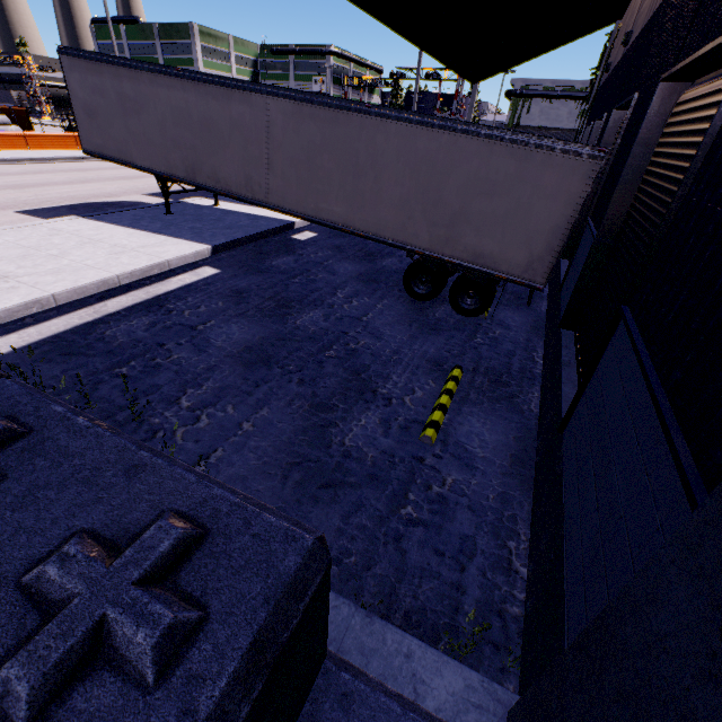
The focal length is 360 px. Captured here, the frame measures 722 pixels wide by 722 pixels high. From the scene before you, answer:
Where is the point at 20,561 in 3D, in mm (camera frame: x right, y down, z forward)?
(-1061, 625, 1126)

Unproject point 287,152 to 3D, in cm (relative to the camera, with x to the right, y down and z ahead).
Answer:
(-189, -532, 923)

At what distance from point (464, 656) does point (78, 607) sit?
3.54 meters

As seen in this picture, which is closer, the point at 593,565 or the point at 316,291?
the point at 593,565

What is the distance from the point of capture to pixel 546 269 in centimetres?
795

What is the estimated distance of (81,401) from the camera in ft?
17.2

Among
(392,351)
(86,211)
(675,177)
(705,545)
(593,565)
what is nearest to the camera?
(705,545)

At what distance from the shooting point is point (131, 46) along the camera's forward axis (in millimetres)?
64000

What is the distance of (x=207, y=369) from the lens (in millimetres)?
6191

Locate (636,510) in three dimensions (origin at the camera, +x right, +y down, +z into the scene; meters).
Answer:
(1.51, 0.82, 1.98)

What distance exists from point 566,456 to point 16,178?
24.8 metres

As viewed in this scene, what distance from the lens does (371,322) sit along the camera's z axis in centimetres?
838

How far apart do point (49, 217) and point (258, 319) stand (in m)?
9.84

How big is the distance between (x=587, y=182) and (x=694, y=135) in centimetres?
384

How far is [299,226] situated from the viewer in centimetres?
1300

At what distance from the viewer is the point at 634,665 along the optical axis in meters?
1.28

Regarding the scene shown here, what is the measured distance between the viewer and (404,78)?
4019 cm

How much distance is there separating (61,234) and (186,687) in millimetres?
12233

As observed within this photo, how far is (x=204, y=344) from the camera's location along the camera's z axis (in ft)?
22.2

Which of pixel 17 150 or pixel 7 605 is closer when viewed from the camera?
pixel 7 605

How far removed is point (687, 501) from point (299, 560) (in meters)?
1.69

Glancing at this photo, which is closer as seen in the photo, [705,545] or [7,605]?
[7,605]

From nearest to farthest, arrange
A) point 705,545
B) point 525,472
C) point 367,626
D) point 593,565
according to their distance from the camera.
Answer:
point 705,545, point 593,565, point 367,626, point 525,472
